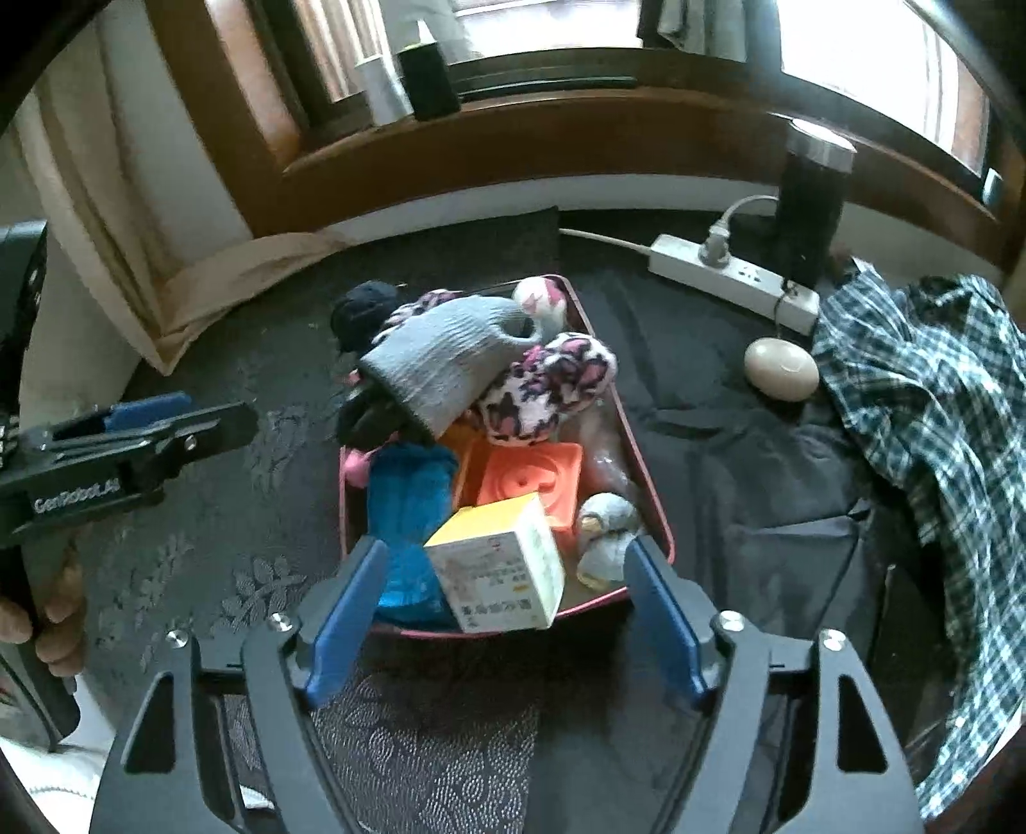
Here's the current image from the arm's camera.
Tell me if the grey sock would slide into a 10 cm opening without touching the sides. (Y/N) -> Y
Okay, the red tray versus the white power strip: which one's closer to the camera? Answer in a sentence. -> From the camera's viewpoint, the closer of the red tray and the white power strip is the red tray.
